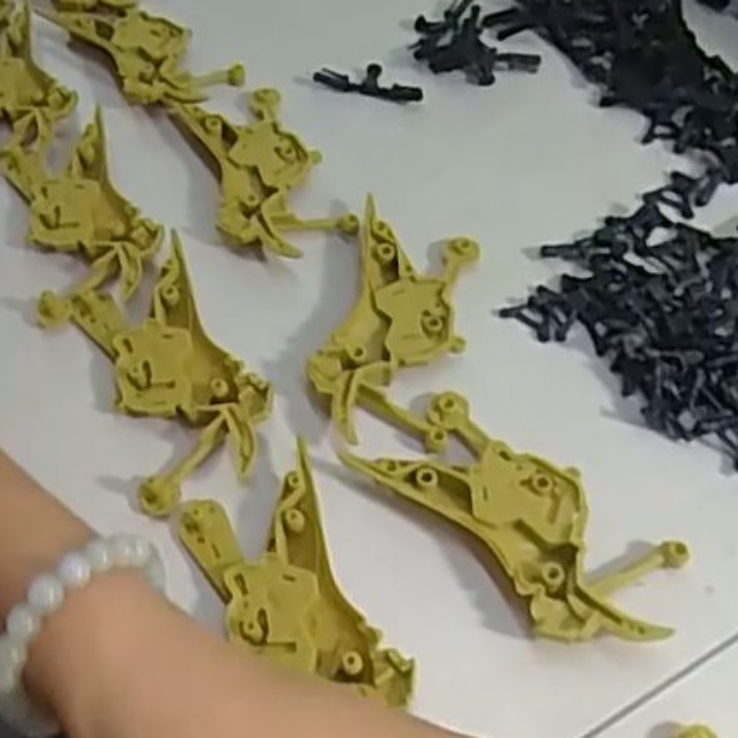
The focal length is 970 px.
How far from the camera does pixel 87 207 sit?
38.1cm

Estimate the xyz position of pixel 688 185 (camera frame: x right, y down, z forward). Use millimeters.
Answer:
(128, -74, 399)

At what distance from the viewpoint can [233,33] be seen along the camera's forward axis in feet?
1.916

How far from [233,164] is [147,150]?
0.046 m

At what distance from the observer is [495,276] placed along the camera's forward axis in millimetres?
377

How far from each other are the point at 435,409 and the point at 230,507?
0.251 ft

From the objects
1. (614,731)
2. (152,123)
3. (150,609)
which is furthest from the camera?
(152,123)

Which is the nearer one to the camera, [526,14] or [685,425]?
[685,425]

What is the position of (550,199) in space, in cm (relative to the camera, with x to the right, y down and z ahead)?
(7.3, -6.9, 39.7)

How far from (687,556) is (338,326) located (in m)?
0.135

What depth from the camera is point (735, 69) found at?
0.430 m

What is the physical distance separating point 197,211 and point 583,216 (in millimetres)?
155

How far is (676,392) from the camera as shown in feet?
1.116

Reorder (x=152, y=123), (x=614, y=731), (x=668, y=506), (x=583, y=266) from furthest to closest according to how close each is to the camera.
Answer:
(x=152, y=123) > (x=583, y=266) > (x=668, y=506) > (x=614, y=731)

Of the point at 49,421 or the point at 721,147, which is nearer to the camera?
the point at 49,421

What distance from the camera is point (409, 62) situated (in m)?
0.438

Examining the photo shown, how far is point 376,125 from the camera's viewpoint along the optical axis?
1.391 ft

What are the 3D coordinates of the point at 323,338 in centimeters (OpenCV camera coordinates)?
(-1.7, -1.1, 35.0)

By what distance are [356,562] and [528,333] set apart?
107mm

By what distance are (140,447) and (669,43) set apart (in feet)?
0.956

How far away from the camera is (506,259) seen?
382 mm

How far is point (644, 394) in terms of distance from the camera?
34.5 cm

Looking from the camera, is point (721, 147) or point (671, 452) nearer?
point (671, 452)
